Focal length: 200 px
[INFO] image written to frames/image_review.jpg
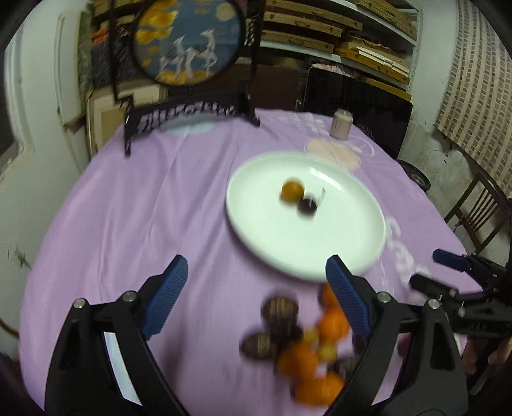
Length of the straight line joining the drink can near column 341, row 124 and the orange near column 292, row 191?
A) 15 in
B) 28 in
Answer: A)
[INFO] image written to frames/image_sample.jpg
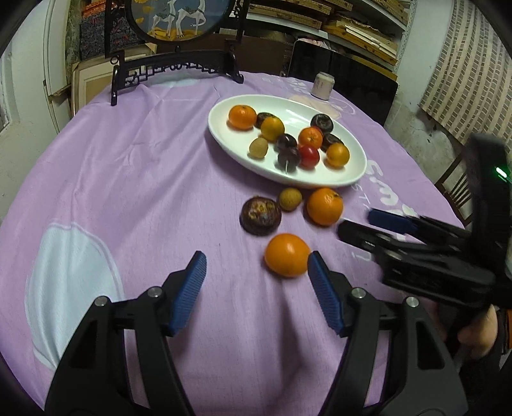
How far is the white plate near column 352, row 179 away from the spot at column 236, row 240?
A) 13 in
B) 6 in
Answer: B)
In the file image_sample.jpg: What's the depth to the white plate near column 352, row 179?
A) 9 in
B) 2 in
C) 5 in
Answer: A)
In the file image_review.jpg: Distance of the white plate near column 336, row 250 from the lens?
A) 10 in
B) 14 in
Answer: A)
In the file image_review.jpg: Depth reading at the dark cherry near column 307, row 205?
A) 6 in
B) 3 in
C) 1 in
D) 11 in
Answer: D)
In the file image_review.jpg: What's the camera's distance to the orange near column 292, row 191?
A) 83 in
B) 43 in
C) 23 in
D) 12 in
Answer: D)
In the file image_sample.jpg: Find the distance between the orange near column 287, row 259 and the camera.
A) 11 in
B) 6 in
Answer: B)
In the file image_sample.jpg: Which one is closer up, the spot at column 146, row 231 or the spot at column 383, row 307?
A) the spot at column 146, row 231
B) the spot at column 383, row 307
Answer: B)
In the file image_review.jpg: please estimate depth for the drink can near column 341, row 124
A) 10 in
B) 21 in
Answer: B)
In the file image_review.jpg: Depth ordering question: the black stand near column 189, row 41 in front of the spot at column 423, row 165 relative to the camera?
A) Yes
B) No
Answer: A)
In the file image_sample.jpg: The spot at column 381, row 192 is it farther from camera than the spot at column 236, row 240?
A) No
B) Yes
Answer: B)
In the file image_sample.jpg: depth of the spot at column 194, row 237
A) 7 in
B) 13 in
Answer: A)
